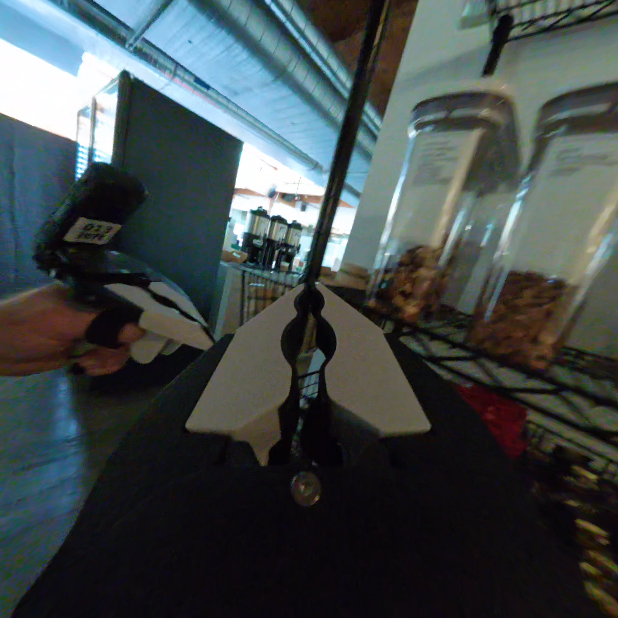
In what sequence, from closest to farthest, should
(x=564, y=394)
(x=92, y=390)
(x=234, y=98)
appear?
(x=564, y=394), (x=92, y=390), (x=234, y=98)

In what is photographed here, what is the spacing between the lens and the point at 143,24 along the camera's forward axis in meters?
1.755

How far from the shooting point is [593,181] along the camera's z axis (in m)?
0.211

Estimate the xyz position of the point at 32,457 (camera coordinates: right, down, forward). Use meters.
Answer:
(-1.406, 0.756, 1.319)

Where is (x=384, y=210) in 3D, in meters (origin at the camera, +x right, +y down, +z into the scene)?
(0.231, -0.301, 0.797)

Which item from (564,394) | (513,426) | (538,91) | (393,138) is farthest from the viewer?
(393,138)

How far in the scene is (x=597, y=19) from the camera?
0.501 m

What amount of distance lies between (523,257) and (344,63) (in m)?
2.477

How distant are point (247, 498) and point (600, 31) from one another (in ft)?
3.042

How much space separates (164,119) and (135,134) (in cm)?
18.9

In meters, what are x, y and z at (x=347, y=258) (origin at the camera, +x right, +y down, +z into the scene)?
(0.132, -0.172, 0.884)

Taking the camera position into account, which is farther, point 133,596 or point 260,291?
point 260,291

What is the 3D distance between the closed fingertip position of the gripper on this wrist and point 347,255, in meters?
0.766

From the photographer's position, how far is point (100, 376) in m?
1.764

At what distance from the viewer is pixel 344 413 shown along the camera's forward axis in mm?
68

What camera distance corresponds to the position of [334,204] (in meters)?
0.363

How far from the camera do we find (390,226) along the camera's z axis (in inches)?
12.29

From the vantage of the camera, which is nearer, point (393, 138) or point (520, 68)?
point (520, 68)

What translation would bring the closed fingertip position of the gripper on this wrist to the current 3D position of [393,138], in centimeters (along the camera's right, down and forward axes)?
(25.3, -50.0, 62.9)

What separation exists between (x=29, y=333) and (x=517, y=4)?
0.971m

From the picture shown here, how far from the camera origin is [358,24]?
212.4 centimetres

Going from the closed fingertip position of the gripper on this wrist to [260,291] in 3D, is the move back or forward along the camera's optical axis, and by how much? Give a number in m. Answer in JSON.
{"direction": "forward", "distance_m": 0.350}

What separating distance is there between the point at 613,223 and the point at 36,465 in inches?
83.00

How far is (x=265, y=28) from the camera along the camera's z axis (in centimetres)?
172.0

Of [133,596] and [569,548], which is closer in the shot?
[133,596]

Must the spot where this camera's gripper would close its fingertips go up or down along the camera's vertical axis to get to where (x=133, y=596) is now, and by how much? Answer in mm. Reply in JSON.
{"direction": "down", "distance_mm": 57}

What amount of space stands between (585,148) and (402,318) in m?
0.208
